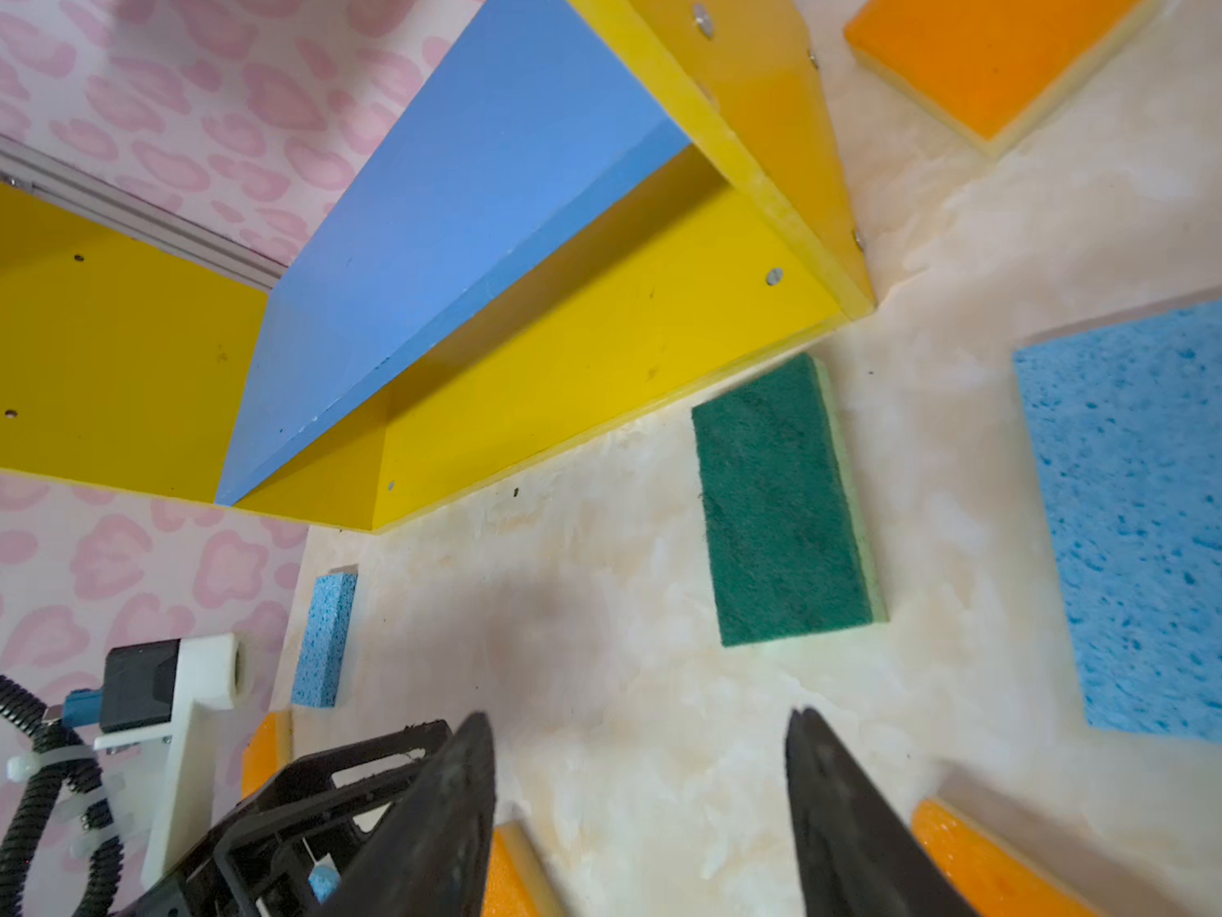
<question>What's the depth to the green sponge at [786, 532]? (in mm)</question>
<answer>244</answer>
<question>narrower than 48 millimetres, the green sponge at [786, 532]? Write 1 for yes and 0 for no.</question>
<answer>0</answer>
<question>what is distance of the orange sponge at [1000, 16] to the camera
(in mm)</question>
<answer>239</answer>
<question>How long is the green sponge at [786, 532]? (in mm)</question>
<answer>111</answer>
